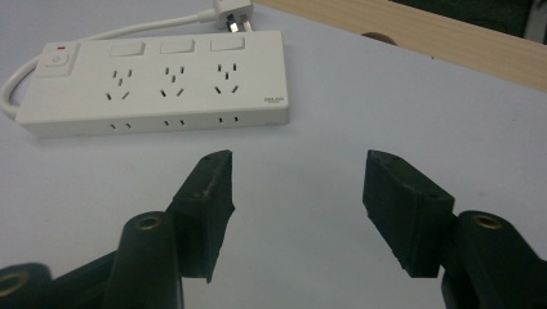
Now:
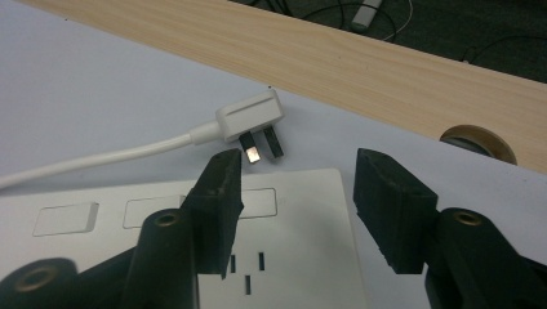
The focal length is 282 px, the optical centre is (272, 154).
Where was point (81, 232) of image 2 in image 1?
[137, 55]
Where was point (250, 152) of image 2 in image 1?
[232, 26]
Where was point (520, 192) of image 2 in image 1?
[386, 56]
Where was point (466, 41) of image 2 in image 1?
hidden
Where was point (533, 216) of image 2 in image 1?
[390, 67]
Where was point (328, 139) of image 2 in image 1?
[281, 29]
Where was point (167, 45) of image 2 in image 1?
out of view
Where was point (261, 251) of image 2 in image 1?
[235, 63]
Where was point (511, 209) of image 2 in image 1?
[379, 64]
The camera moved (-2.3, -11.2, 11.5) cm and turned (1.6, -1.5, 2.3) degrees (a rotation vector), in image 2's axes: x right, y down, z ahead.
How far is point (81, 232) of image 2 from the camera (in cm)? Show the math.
In image 1: (137, 55)
Lens distortion: small
Corrected for the turn = (137, 55) rotated by (-1.6, 1.5, -2.3) degrees = (144, 70)
Disparity in y = 70 − 232 = -162 px
Pixels from centre = 70 − 154 = -84 px
Depth = (focal length × move down − pixels from centre × move ahead) ÷ disparity = (282 × (-11.2) − (-84) × 11.5) ÷ (-162) = (-3158.4 − (-966)) ÷ (-162) = -2192.4 ÷ (-162) = 13.5 cm
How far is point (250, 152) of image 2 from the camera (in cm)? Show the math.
In image 1: (232, 26)
Lens distortion: small
Corrected for the turn = (232, 26) rotated by (-1.6, 1.5, -2.3) degrees = (235, 37)
Disparity in y = 37 − 152 = -115 px
Pixels from centre = 37 − 154 = -117 px
Depth = (focal length × move down − pixels from centre × move ahead) ÷ disparity = (282 × (-11.2) − (-117) × 11.5) ÷ (-115) = (-3158.4 − (-1345.5)) ÷ (-115) = -1812.9 ÷ (-115) = 15.8 cm
